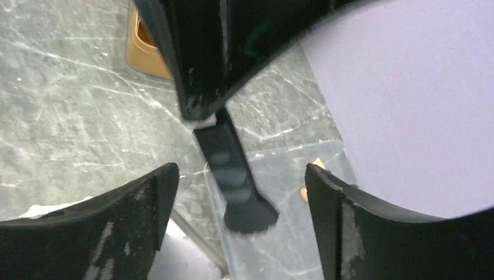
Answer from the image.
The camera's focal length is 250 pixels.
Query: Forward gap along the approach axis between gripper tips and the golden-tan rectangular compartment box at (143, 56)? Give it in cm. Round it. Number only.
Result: 22
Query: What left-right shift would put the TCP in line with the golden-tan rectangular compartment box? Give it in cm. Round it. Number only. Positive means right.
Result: -14
